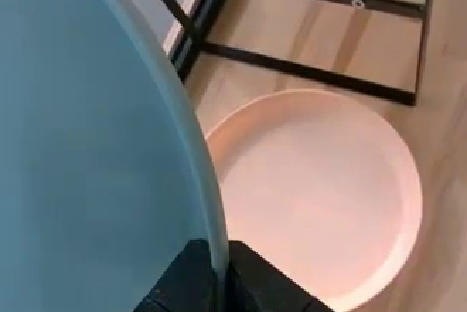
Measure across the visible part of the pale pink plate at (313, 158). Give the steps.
Real size ≈ 18.1 cm
Opposite edges: (224, 120), (410, 250)
Size in the image = √((410 - 224)² + (250 - 120)²) = 227 px
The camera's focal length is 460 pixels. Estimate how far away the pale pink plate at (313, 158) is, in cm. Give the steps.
Distance from the camera = focal length · real size / size in the image = 460 · 18.1 / 227 = 36.7 cm
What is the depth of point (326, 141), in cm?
38.4
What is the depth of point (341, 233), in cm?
36.0
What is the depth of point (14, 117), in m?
0.119
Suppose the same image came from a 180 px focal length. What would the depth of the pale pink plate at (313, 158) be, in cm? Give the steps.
Distance from the camera = focal length · real size / size in the image = 180 · 18.1 / 227 = 14.4 cm
